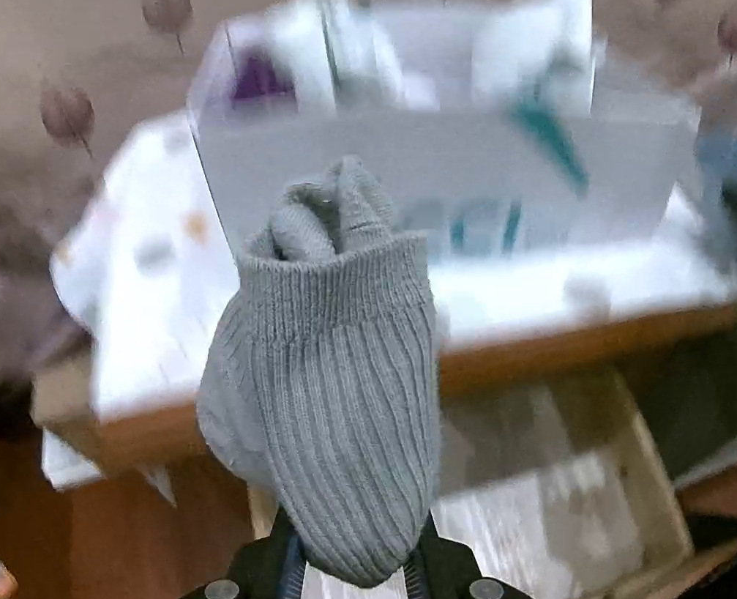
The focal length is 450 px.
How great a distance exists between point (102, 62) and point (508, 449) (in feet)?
1.99

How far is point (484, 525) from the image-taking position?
37.3cm

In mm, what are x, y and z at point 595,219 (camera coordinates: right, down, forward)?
(148, -59, 270)

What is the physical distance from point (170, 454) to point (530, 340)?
21.0 centimetres

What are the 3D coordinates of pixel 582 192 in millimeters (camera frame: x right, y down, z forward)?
(130, -71, 250)

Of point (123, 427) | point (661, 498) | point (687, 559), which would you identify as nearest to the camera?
point (123, 427)

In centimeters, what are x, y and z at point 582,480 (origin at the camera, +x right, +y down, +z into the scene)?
(22.0, 17.3, 39.4)

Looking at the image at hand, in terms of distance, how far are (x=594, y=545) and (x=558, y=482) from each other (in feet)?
0.25

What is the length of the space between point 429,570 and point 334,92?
0.19m

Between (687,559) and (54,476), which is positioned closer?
(687,559)

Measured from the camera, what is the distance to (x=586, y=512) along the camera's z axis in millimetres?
371

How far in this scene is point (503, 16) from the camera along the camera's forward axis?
0.28m

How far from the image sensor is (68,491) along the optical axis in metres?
0.65

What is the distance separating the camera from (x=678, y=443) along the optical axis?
45.4cm

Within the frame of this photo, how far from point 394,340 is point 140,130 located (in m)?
0.49

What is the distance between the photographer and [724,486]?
59.5cm

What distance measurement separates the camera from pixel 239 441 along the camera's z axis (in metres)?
0.10

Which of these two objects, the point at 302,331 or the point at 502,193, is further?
the point at 502,193

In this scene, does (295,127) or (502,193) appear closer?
(295,127)

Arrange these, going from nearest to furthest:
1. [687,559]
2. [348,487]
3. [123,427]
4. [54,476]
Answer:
[348,487] < [123,427] < [687,559] < [54,476]

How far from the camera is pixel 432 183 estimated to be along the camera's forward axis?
0.23 m

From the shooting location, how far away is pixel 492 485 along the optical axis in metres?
0.40

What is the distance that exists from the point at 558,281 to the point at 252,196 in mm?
184
